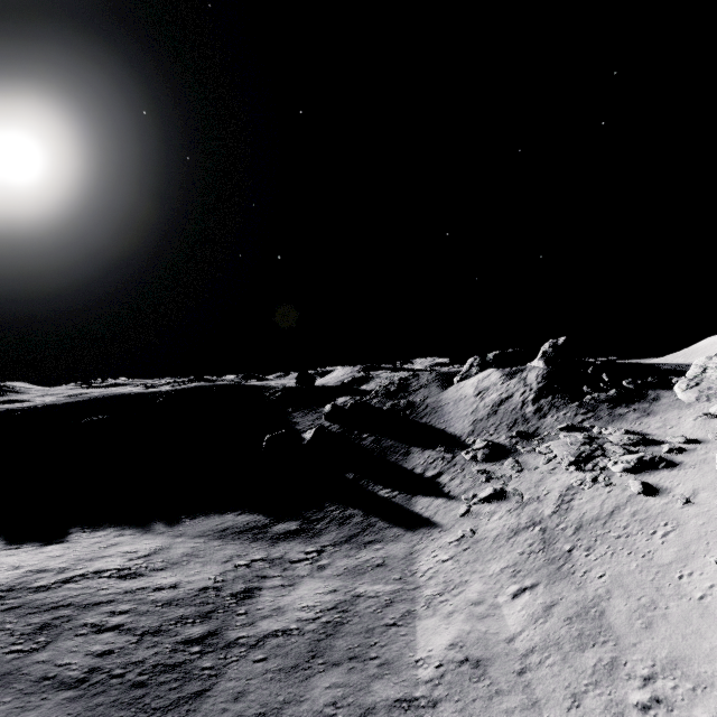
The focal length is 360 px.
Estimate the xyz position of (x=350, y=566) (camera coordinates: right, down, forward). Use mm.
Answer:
(-454, 11231, 19375)

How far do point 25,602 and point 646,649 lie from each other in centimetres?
2452

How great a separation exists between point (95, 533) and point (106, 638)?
12490 mm

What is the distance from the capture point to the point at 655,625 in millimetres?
12203

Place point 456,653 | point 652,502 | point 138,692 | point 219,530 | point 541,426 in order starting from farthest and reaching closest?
point 541,426 > point 219,530 > point 652,502 > point 456,653 > point 138,692

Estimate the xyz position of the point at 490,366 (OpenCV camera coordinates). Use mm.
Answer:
(15663, 1000, 42656)

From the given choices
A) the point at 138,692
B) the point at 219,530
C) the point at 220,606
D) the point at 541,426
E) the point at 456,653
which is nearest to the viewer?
the point at 138,692

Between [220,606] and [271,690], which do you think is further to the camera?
[220,606]

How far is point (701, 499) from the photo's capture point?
1667cm

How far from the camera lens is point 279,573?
1897 cm

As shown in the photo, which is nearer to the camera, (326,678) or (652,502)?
(326,678)

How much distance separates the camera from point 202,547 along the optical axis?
71.2 ft

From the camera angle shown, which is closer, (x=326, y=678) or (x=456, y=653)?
(x=326, y=678)

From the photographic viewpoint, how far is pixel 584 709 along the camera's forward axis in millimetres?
10352

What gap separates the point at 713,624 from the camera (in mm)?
11688

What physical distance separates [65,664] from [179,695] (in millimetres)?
4610

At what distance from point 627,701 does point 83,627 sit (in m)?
19.1

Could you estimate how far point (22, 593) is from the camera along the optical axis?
54.5 feet

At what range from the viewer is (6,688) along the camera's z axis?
37.6 feet

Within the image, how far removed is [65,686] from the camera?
1160 cm

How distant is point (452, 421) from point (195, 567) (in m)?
24.0

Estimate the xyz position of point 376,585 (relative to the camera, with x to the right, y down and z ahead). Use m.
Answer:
(0.92, 11.25, 17.78)

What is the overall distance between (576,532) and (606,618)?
5.40 metres
